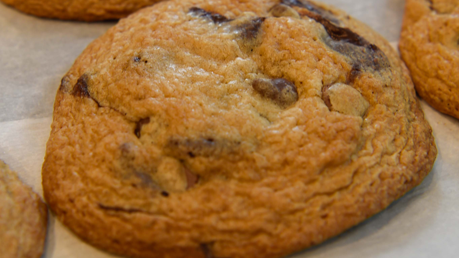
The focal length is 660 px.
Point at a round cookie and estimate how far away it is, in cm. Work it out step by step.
Pixel: (231, 130)
Opposite edges: (45, 156), (420, 110)
Size in pixels = √((420 - 45)² + (156 - 110)²) = 378 px
Physical size ≈ 8.4 cm
Distance = focal length × physical size / size in pixels = 660 × 8.4 / 378 = 14.7 cm
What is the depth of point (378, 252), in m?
0.14
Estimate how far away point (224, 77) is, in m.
0.15
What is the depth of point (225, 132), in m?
0.14
